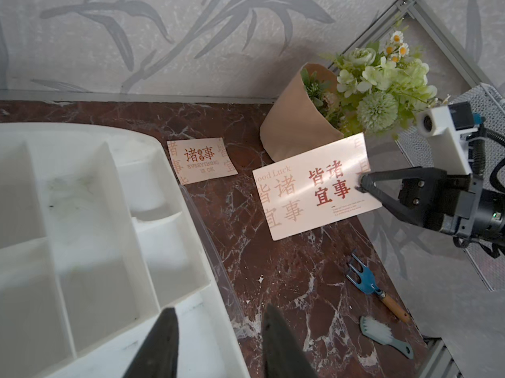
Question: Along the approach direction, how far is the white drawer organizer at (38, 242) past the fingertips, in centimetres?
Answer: Looks like 5.4 cm.

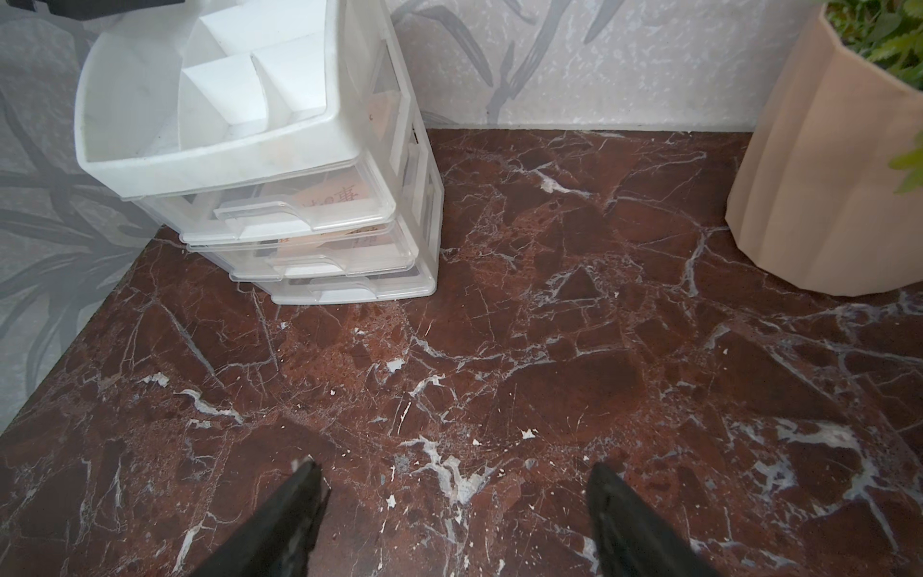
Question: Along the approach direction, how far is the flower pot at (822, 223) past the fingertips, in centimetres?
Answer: Looks like 18.3 cm.

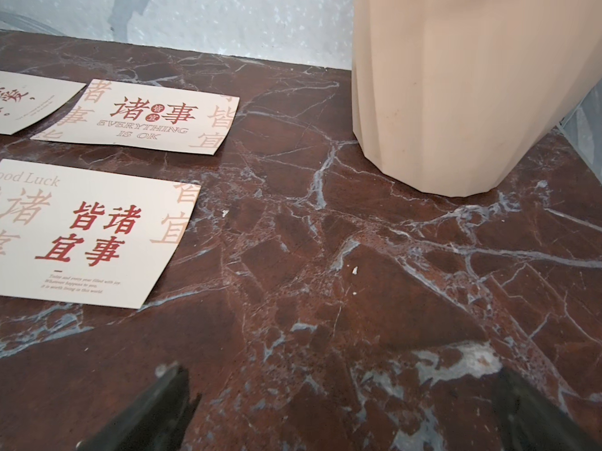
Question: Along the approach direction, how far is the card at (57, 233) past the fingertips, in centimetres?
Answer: Looks like 10.7 cm.

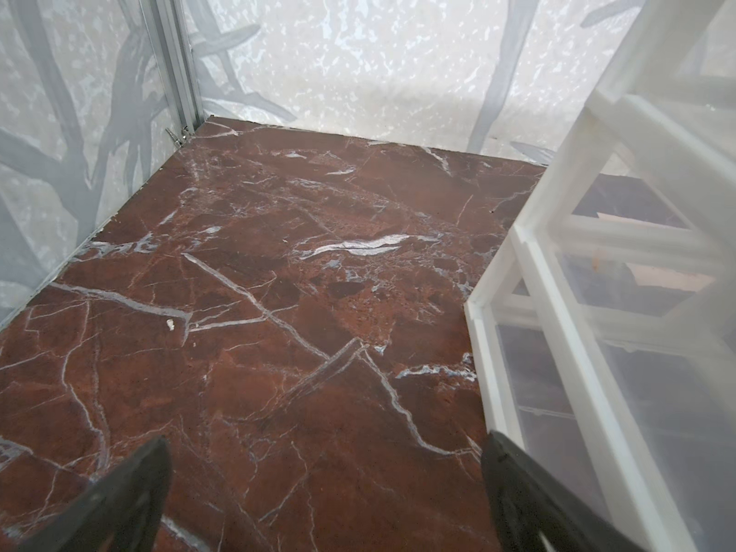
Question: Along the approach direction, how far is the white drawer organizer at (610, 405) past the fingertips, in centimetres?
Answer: Looks like 1.6 cm.

